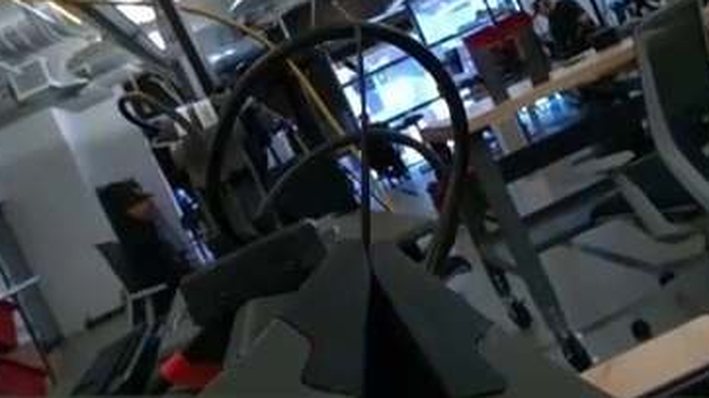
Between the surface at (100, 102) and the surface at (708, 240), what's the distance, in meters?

Just about 4.53 m.

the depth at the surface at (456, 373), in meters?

Close to 0.07 m.

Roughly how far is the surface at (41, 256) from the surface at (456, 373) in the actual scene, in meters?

Around 5.57 m.

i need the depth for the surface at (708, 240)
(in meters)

That's 2.49 m.

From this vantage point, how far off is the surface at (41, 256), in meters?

The surface at (41, 256) sits about 5.00 m away.

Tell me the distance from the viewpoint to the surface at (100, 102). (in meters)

Approximately 5.21 m.

